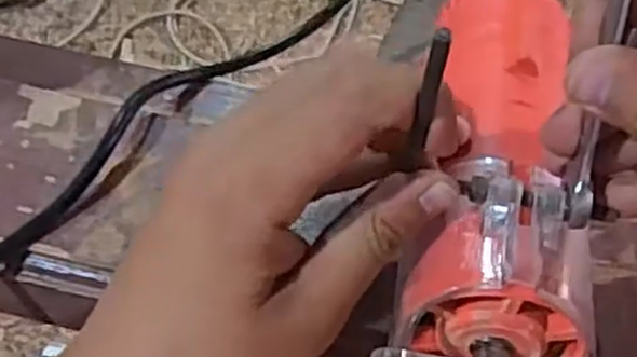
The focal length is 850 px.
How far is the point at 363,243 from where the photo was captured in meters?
0.266

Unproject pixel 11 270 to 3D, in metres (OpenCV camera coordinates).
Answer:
(-0.123, 0.038, 0.362)

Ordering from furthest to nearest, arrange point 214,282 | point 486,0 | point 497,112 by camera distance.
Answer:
point 486,0 > point 497,112 > point 214,282

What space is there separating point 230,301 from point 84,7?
3.644ft

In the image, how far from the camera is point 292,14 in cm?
127.2

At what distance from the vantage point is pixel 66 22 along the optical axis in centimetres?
125.7

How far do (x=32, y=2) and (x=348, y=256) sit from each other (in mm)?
1146

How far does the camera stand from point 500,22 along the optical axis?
0.349 m

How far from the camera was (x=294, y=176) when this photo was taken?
240 mm

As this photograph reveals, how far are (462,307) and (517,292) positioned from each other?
0.075 ft

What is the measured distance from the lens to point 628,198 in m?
0.270

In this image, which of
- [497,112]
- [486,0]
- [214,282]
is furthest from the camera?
[486,0]

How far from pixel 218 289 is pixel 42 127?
0.184 metres

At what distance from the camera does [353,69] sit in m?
0.234

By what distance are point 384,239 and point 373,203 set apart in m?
0.012

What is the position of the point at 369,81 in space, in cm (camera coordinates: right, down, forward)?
(1.4, -2.7, 23.2)

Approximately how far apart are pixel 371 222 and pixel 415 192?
1.7 cm

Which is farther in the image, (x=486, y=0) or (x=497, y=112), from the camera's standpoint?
(x=486, y=0)

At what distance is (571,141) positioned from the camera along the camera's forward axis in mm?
264

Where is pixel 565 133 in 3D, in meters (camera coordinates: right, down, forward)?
(0.079, -0.015, 0.264)

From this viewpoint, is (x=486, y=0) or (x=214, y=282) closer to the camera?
(x=214, y=282)

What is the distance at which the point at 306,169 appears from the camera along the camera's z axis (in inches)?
9.47
